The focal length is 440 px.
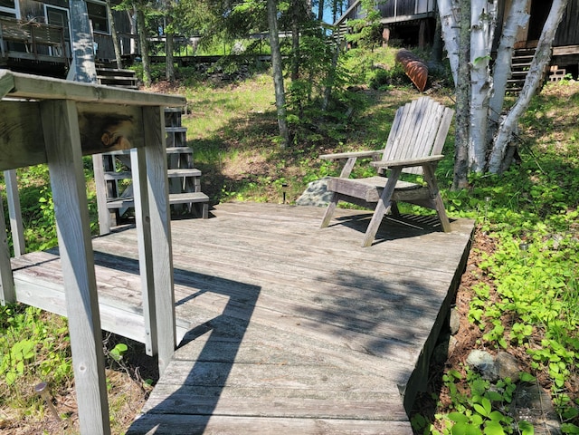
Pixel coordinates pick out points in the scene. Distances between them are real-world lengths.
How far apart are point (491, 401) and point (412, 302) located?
665 millimetres

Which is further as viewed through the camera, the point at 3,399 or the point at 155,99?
the point at 3,399

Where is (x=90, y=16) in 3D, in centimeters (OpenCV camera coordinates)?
(-736, -743, 1620)

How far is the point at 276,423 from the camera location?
160cm

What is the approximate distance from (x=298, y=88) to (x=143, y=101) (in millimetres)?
6041

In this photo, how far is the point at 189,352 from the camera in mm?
2025

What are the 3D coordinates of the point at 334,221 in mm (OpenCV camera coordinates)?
(453, 41, 4422)

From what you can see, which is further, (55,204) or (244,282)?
(244,282)

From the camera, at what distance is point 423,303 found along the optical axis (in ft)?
8.36

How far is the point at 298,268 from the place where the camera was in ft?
10.2

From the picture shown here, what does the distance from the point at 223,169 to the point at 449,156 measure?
143 inches

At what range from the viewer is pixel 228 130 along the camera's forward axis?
30.0 ft

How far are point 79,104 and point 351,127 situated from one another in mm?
7364

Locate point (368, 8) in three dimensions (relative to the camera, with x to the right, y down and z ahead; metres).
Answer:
(2.41, -6.36, 13.33)

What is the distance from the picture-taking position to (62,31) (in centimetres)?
1236

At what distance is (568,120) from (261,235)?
615 centimetres

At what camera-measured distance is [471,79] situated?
482 cm

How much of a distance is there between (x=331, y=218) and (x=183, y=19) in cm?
995

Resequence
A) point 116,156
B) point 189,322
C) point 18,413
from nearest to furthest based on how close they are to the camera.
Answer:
point 189,322 < point 18,413 < point 116,156

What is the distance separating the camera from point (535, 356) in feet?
8.18

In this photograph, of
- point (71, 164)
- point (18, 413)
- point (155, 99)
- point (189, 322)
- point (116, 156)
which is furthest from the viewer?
point (116, 156)

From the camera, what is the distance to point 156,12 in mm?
13367

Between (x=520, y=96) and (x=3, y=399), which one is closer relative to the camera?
(x=3, y=399)
